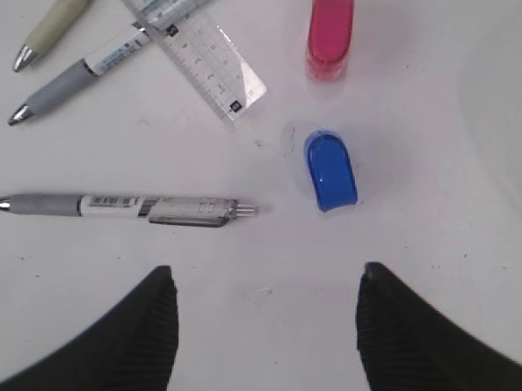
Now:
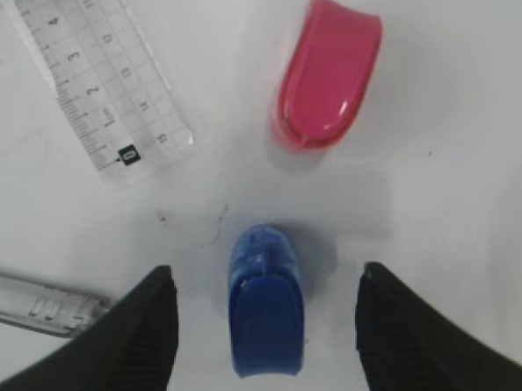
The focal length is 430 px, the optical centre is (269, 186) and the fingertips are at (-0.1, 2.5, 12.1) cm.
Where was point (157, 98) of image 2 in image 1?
[244, 71]
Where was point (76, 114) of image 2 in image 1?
[205, 91]
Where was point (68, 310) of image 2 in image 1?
[218, 207]
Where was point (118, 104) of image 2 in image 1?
[224, 80]
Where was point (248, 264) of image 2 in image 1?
[313, 138]
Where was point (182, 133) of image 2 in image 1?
[261, 87]
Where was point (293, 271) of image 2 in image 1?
[338, 137]
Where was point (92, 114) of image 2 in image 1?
[212, 89]
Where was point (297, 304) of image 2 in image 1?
[344, 153]
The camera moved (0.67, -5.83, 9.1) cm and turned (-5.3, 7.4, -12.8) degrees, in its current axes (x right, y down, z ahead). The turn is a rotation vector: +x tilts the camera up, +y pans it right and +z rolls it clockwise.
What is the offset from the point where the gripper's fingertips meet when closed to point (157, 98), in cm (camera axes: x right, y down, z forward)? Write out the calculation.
Match in image 1: (244, 71)
Lens distortion: small
Without the rotation = (244, 71) rotated by (5.3, -7.4, 12.8) degrees = (218, 17)
Shift in y = 17 - 98 = -81 px
Pixels from centre = 17 - 186 = -169 px
Depth = (focal length · move down - pixels from centre · move ahead) / shift = (430 · (-5.83) - (-169) · 9.1) / (-81) = (-2506.9 - (-1537.9)) / (-81) = -969 / (-81) = 12.0 cm
Right of the camera = (x - centre x) · depth / focal length = (157 - 269) · 12.0 / 430 = -3.1 cm
Down from the camera = (y - centre y) · depth / focal length = (98 - 186) · 12.0 / 430 = -2.5 cm
Offset = (right, down, depth) - fingertips = (-3.1, -2.5, 12.0) - (-0.1, 2.5, 12.1) = (-3.0, -5.0, -0.1) cm
Would closing now pinch that exact spot? no
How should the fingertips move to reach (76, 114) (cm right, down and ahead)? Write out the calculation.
Match in image 1: (205, 91)
Lens distortion: small
Without the rotation = (205, 91) rotated by (5.3, -7.4, 12.8) degrees = (173, 27)
Shift in x = 173 - 76 = 97 px
Pixels from centre = 173 - 269 = -96 px
Depth = (focal length · move right - pixels from centre · move ahead) / shift = (430 · 0.67 - (-96) · 9.1) / 97 = (288.1 - (-873.6)) / 97 = 1161.7 / 97 = 12.0 cm
Right of the camera = (x - centre x) · depth / focal length = (76 - 269) · 12.0 / 430 = -5.4 cm
Down from the camera = (y - centre y) · depth / focal length = (114 - 186) · 12.0 / 430 = -2.0 cm
Offset = (right, down, depth) - fingertips = (-5.4, -2.0, 12.0) - (-0.1, 2.5, 12.1) = (-5.3, -4.5, -0.1) cm
Would closing now pinch that exact spot? no
